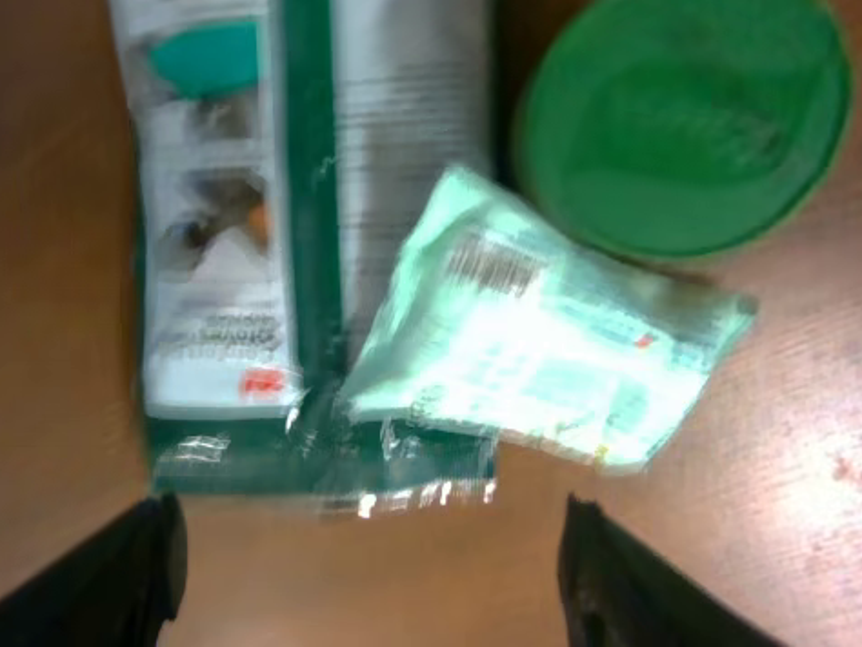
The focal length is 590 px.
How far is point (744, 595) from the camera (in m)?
0.239
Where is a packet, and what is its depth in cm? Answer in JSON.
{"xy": [546, 348], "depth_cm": 17.9}
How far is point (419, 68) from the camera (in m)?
0.186
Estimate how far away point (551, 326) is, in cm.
17.5
